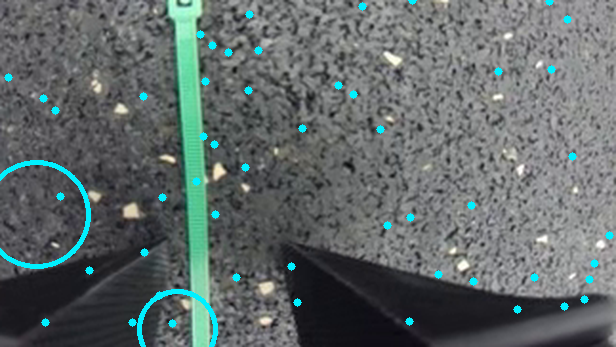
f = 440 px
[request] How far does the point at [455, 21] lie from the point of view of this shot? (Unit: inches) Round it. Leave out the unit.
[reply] 5
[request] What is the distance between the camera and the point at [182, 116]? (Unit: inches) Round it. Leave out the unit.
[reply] 4
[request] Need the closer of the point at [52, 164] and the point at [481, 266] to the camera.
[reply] point at [52, 164]
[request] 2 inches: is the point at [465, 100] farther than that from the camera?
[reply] Yes
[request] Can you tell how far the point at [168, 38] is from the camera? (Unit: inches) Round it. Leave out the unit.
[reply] 4
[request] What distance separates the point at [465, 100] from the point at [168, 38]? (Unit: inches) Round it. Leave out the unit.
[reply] 3
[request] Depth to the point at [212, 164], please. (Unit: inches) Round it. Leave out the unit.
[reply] 4
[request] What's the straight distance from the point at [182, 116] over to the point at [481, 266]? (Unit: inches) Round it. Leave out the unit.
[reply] 4
